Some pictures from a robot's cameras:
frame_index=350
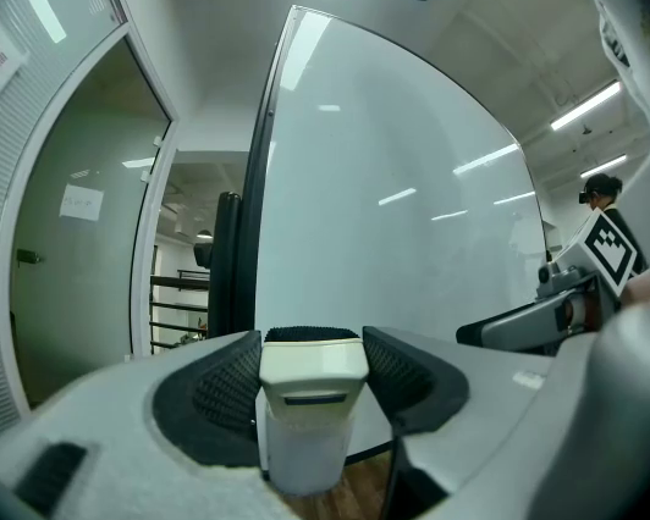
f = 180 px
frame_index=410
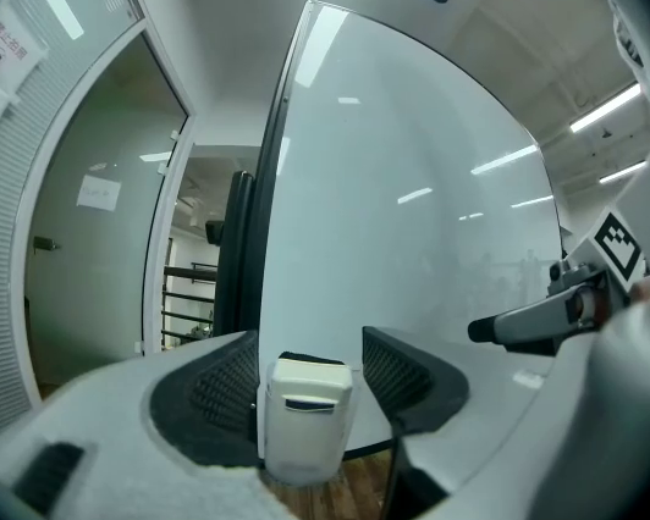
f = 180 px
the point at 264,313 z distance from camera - 159 mm.
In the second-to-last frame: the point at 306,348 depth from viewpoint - 79 mm.
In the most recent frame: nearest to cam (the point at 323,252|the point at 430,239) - The point at 323,252.
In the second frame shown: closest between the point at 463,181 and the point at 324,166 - The point at 324,166.
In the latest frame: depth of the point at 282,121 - 168 mm.
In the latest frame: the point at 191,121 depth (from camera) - 1112 mm.
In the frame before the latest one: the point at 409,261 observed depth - 225 mm.
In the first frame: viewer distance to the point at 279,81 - 178 mm.
